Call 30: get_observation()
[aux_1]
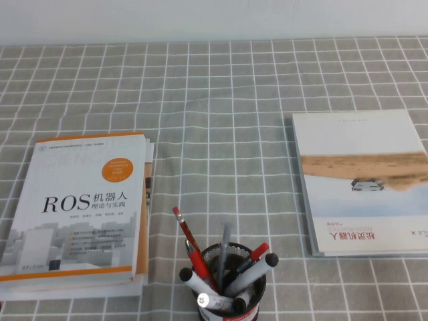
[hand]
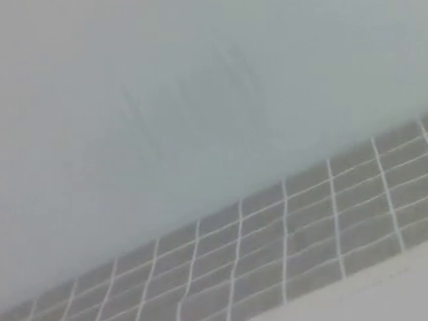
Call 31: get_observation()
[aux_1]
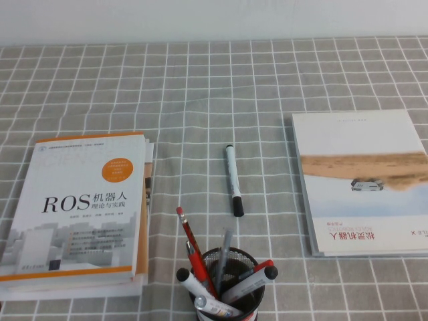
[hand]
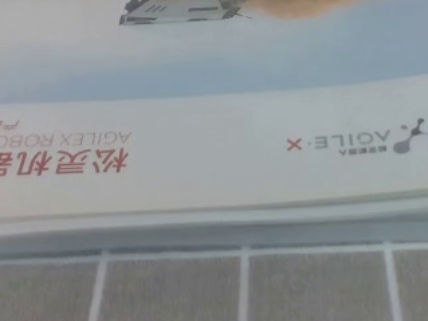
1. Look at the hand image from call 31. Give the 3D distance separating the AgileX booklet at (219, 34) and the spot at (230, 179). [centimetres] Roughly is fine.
approx. 8 centimetres
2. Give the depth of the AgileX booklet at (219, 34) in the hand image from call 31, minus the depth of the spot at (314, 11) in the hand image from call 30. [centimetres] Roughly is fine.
-38 centimetres
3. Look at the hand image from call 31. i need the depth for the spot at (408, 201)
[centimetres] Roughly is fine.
approx. 26 centimetres
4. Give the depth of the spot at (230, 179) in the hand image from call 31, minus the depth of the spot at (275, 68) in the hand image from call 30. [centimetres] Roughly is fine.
-46 centimetres
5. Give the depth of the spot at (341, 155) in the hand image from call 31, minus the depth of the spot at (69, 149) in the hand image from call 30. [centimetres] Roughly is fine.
-51 centimetres
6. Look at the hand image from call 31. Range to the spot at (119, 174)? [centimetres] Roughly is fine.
approx. 28 centimetres
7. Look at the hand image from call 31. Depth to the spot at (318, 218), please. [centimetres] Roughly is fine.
approx. 26 centimetres
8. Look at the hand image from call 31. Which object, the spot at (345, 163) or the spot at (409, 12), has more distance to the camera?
the spot at (409, 12)
